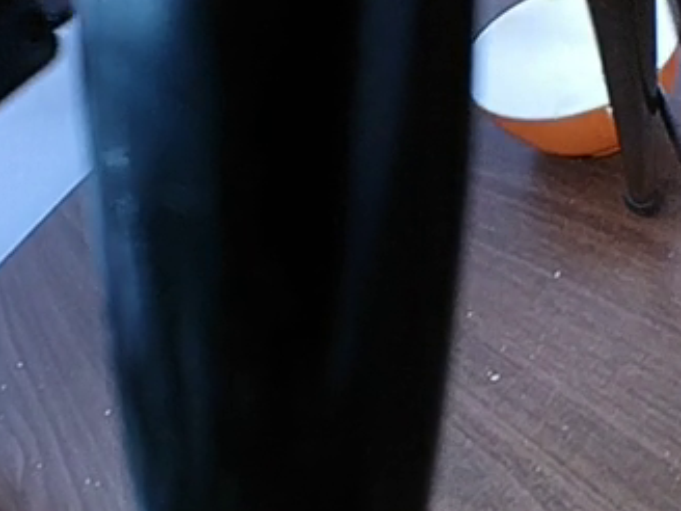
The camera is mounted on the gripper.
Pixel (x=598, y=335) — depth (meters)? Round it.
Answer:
Roughly 0.29 m.
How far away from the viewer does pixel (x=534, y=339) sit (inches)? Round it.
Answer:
I'd estimate 12 in.
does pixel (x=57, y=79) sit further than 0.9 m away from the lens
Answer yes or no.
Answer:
no
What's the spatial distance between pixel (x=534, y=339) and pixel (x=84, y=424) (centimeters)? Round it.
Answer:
~28 cm
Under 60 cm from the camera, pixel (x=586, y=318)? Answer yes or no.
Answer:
yes
